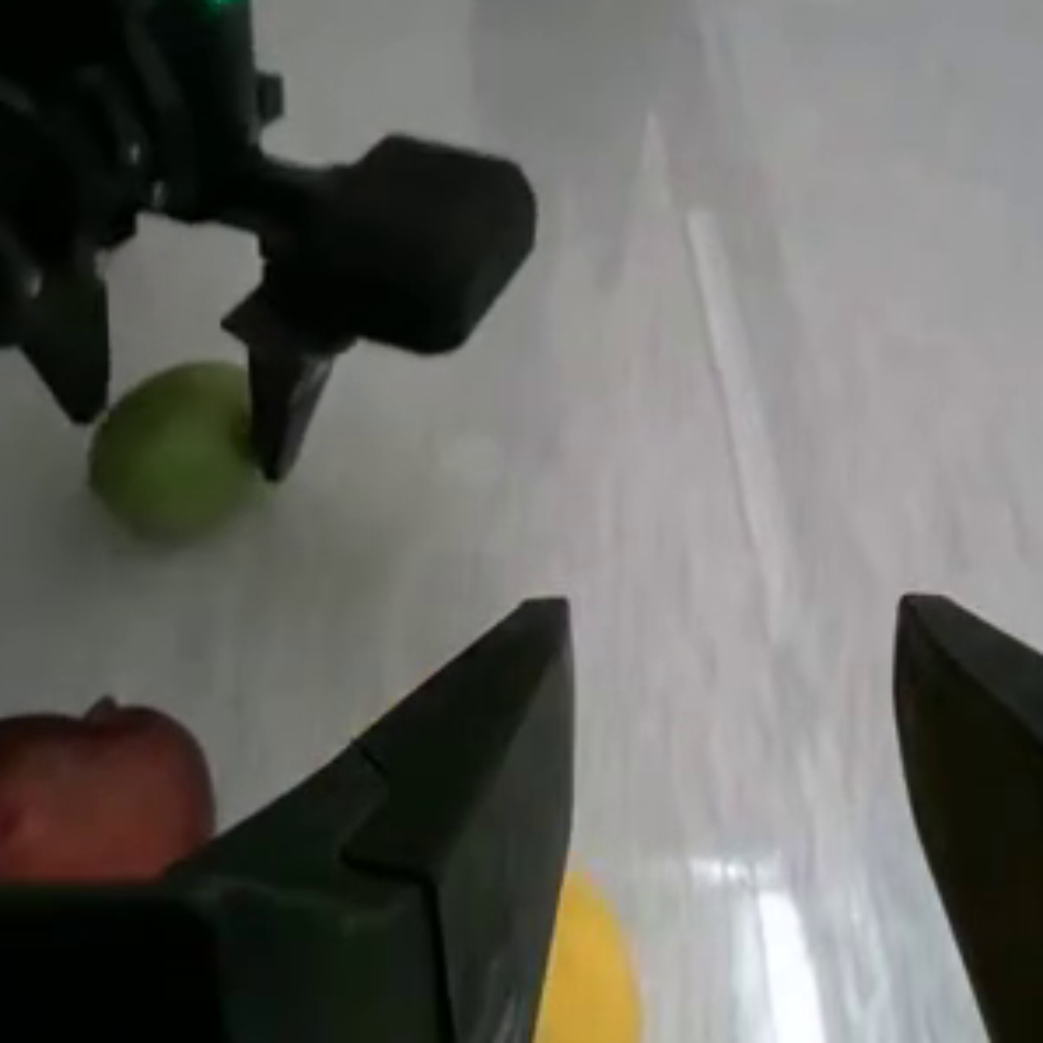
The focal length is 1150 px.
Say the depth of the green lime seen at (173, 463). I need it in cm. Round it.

32

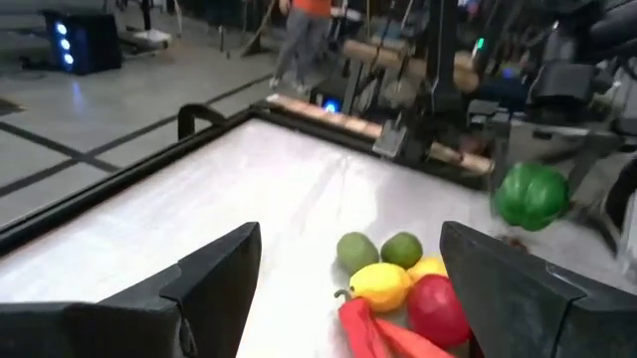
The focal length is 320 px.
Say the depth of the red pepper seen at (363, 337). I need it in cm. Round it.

29

